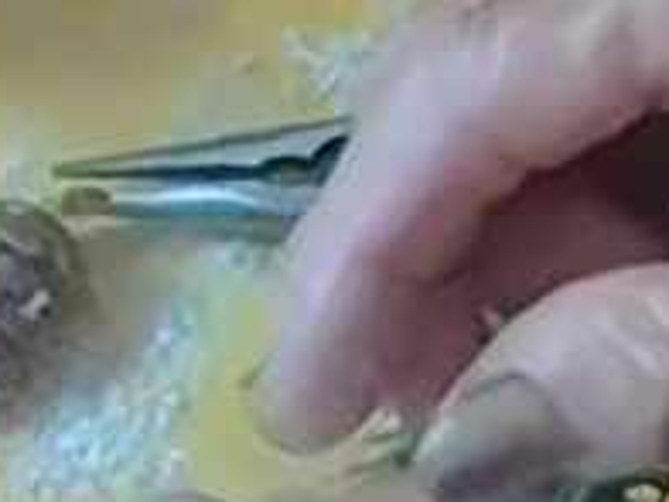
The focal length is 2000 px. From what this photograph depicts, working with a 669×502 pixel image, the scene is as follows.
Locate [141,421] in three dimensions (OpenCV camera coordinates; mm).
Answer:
(-29, 26, 304)

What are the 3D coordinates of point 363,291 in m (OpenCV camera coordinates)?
(0.003, 0.004, 0.213)

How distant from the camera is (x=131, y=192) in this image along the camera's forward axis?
304 mm

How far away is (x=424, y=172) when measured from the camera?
8.30 inches

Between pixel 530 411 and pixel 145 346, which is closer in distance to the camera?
pixel 530 411

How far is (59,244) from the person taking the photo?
296mm

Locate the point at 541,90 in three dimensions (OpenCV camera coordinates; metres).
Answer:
(0.021, -0.017, 0.208)

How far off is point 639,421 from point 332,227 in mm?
37

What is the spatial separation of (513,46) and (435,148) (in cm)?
1.3

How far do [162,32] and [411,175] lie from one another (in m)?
0.123

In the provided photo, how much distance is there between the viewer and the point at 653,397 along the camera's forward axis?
20.4 cm

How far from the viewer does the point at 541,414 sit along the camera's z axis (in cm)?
20.7

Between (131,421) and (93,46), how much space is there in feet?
0.209

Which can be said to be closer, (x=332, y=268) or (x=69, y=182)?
(x=332, y=268)

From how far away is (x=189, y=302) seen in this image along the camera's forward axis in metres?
0.311

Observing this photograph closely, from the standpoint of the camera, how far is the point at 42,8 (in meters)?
0.329

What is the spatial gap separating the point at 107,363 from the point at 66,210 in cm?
2.5

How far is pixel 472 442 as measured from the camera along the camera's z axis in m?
0.207

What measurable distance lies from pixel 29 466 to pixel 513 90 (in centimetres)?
12.4

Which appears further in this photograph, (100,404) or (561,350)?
(100,404)

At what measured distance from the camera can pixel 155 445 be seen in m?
0.303
